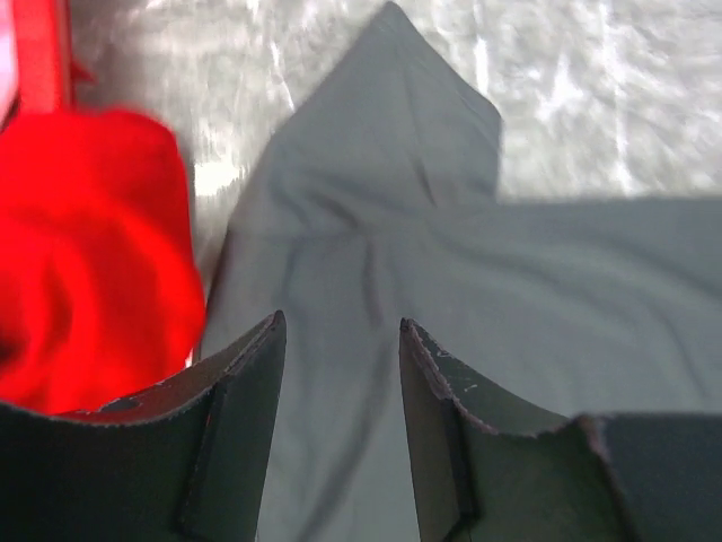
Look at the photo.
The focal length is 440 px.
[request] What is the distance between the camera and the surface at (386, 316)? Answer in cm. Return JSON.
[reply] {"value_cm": 29.5}
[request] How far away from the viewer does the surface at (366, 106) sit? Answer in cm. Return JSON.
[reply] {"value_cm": 26.9}
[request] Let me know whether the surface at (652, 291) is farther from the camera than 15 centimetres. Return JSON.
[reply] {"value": true}
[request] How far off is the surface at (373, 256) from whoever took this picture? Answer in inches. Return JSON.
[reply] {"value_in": 11.3}
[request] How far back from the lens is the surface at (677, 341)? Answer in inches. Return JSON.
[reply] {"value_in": 14.3}
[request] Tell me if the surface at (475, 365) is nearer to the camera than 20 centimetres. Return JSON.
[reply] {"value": false}
